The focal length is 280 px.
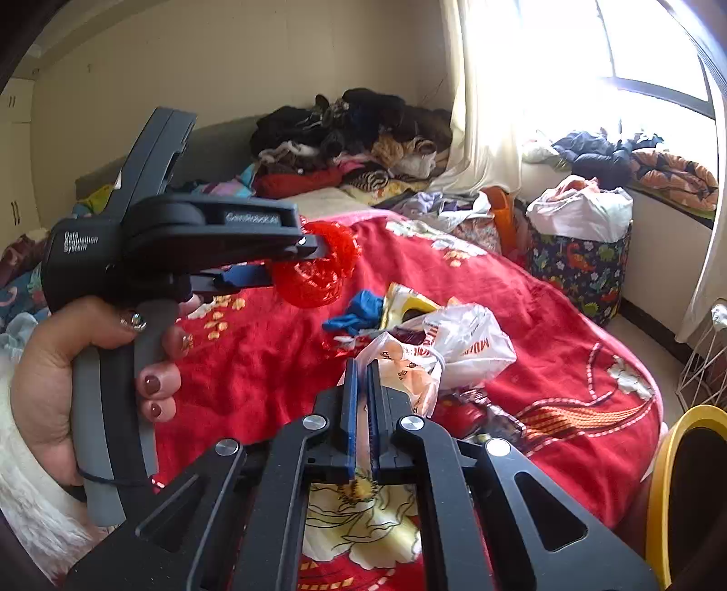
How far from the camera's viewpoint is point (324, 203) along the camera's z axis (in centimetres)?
112.4

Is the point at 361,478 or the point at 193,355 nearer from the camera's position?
the point at 361,478

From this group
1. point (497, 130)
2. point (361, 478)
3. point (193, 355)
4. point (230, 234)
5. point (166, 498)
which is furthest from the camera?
point (497, 130)

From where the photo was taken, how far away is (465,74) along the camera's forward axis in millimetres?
1198

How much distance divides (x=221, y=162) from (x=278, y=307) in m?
1.85

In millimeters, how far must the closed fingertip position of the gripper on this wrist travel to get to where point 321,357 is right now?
146

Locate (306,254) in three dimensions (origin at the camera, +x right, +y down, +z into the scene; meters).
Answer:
(-0.036, -0.028, 0.178)

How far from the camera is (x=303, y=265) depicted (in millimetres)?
186

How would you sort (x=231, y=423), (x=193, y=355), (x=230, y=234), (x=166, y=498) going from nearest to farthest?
(x=166, y=498)
(x=230, y=234)
(x=231, y=423)
(x=193, y=355)

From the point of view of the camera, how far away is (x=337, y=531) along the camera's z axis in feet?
0.44

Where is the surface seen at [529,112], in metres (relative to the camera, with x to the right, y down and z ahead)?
(1.141, -1.265, 1.325)

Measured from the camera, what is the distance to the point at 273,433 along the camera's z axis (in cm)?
20.3

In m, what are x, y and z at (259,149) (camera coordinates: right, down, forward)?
(-0.651, -0.948, 1.512)

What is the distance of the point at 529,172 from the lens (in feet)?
4.43

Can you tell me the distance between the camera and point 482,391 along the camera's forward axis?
0.23 meters

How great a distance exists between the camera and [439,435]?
0.237ft

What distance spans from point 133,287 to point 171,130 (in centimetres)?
8.7

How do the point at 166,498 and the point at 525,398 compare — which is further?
the point at 525,398

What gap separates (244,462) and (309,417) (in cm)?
2.5

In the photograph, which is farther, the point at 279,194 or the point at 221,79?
the point at 221,79

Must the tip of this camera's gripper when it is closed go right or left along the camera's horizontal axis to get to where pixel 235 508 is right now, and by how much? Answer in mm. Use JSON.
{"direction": "left", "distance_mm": 34}

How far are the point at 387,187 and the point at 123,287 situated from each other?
1.69 m

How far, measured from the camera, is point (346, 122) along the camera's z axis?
57.50 inches

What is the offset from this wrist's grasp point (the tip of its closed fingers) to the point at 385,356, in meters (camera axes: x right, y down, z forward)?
(0.010, -0.009, 0.001)

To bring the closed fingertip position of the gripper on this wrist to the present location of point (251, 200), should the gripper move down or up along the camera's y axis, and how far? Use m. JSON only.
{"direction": "up", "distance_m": 0.081}

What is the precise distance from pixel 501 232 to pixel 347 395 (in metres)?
1.60

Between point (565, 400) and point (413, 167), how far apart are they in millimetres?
1654
